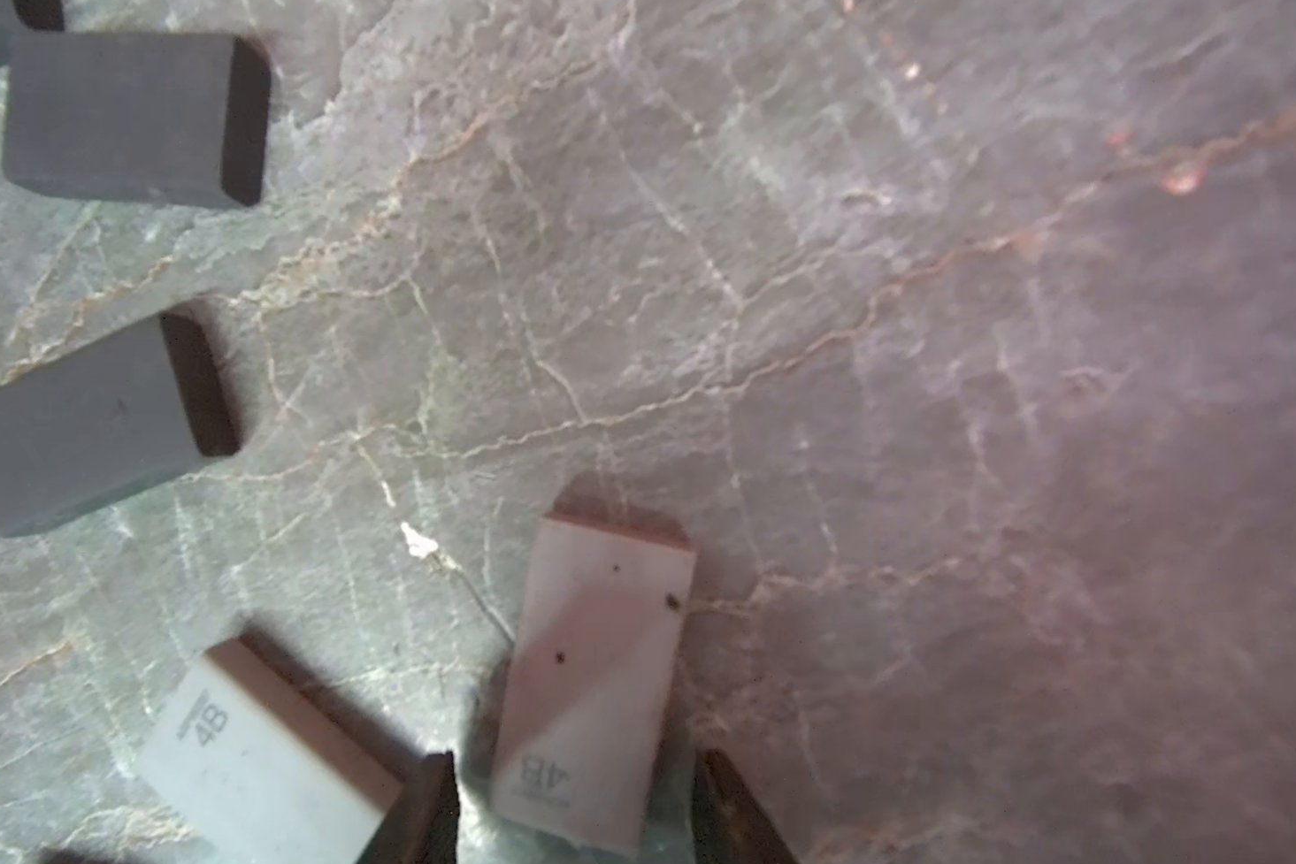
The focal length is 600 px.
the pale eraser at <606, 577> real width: 1in.
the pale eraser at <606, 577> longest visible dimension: 2in.
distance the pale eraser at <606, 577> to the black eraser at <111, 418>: 4in.
